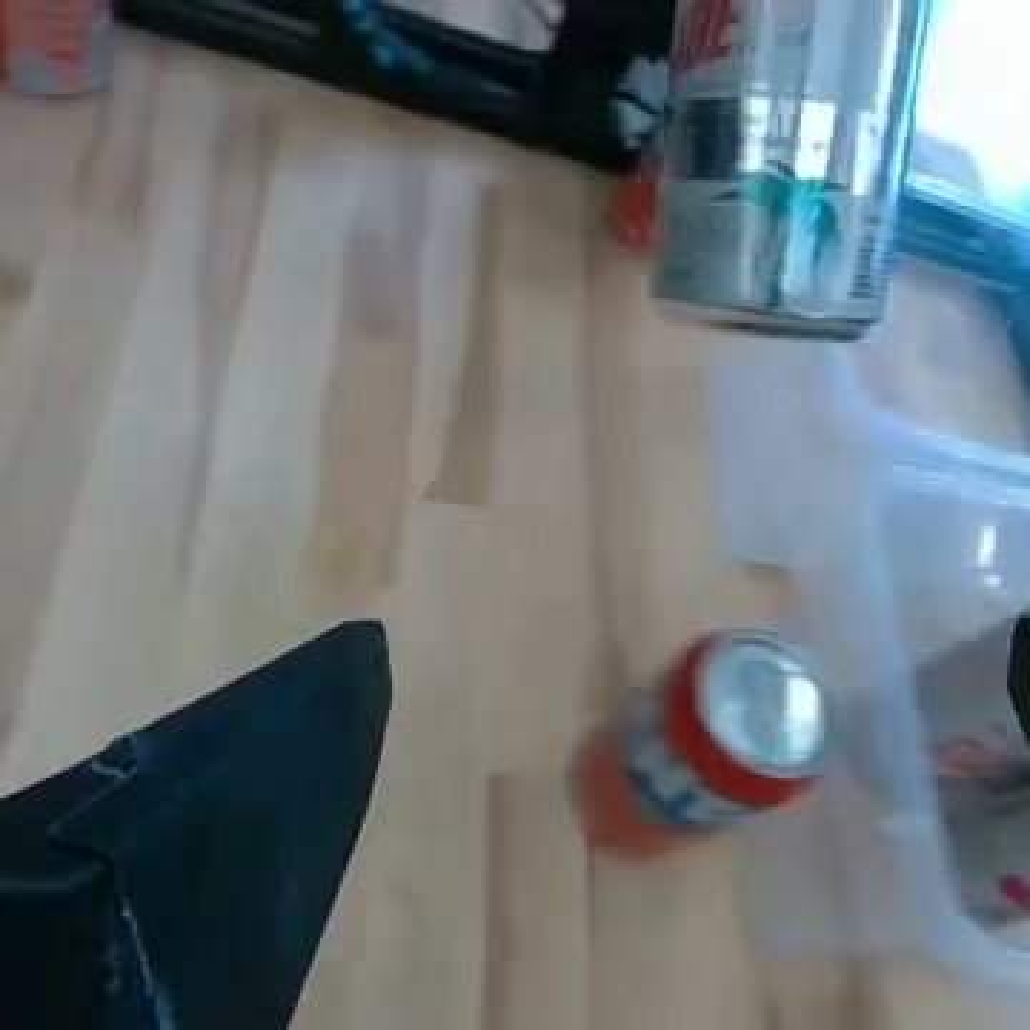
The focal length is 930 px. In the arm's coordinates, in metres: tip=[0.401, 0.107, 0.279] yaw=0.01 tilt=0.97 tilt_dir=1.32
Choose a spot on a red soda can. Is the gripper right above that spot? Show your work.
Red soda can: pixel (708, 753)
Where the gripper would land: (374, 961)
Error right in the picture ≈ 0.087 m
Error up in the picture ≈ 0.056 m
Picture right, in the arm's axes = (cos(yaw), sin(yaw)) = (cos(0.01), sin(0.01)) = (1.000, 0.010)
Picture up, in the arm's axes = (-sin(yaw), cos(yaw)) = (-0.010, 1.000)
Move = error right × picture right + error up × picture up = 0.087 × (1.000, 0.010) + 0.056 × (-0.010, 1.000) = (0.086, 0.057) m
Target = tip + move = (0.401, 0.107) + (0.086, 0.057) = (0.487, 0.164) m
Length of the move = √(0.086² + 0.057²) = 0.103 m
Lined up (within 0.02 m)? 0.103 ≥ 0.02, so no
